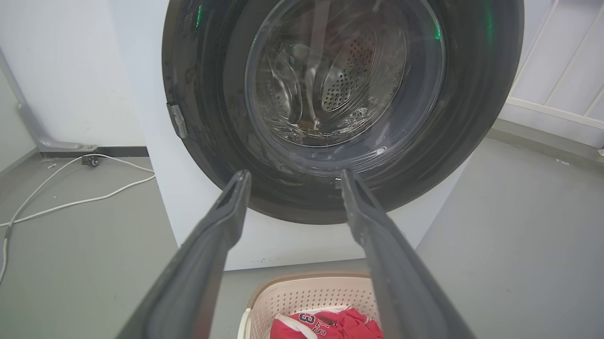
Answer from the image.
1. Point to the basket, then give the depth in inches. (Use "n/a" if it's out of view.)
[311, 294], 18.8 in
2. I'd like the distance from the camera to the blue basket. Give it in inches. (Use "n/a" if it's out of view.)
n/a
